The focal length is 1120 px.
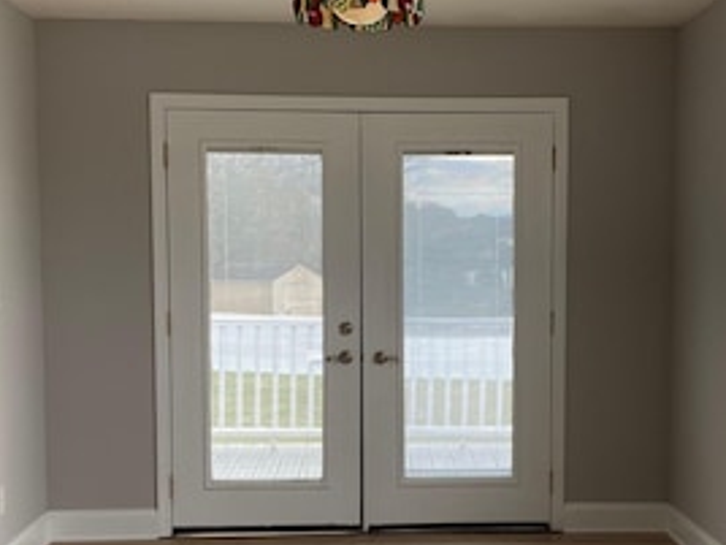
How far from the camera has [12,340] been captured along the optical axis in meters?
5.07

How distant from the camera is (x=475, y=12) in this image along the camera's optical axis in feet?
17.2

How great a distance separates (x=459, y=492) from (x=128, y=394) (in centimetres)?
173

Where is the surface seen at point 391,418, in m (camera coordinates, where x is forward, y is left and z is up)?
(5.62, -0.15, -0.75)

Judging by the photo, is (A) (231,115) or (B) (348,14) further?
(A) (231,115)

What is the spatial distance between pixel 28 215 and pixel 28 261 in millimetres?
221

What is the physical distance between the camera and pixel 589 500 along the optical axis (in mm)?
5605

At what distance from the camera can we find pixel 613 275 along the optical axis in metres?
5.61

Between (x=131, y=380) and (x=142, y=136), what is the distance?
46.9 inches

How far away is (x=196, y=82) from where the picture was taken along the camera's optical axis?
5.57m

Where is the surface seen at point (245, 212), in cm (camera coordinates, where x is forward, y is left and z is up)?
(560, 57, 28)

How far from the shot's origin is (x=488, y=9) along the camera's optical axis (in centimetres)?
517

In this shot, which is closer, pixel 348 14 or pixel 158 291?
pixel 348 14

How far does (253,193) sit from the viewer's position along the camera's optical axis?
560 cm

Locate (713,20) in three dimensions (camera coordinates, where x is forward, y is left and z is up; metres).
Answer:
(4.98, -1.56, 1.11)

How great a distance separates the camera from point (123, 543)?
548cm

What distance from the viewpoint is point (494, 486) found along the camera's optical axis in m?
5.65

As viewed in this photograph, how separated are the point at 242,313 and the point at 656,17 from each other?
2453 millimetres

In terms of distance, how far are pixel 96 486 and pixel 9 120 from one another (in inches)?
70.9

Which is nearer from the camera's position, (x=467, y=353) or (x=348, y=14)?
(x=348, y=14)

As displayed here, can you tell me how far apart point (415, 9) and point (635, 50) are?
2.45 metres
